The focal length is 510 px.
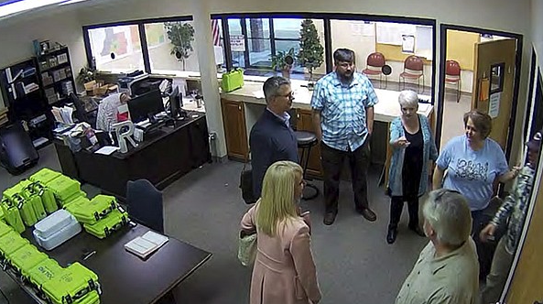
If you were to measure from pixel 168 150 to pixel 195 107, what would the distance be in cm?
106

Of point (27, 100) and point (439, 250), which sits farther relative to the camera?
point (27, 100)

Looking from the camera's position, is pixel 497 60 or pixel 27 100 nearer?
pixel 497 60

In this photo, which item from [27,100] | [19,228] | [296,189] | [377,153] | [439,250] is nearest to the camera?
[439,250]

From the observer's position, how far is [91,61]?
957 cm

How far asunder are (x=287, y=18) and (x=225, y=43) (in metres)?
1.21

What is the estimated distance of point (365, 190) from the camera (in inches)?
222

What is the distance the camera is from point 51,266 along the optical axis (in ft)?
12.7

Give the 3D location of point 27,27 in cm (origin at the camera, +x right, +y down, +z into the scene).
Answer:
(-404, -206, 847)

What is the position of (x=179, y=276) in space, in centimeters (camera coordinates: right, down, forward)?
(-70, 95, 387)

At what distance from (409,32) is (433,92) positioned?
10.9 feet

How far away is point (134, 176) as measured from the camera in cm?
638

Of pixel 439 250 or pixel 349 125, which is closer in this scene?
pixel 439 250

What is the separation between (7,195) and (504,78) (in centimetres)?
493

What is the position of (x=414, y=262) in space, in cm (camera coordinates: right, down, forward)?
(136, 105, 487)

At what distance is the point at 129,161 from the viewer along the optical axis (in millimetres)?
6299

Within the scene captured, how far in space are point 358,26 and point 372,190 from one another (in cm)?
362

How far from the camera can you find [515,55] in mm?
5079

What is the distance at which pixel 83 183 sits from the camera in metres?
7.05

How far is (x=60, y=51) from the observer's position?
29.3 ft

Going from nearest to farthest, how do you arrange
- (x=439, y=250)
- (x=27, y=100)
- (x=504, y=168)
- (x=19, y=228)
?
(x=439, y=250) → (x=504, y=168) → (x=19, y=228) → (x=27, y=100)

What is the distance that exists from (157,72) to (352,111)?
14.9 feet

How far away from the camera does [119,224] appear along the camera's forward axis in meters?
4.46
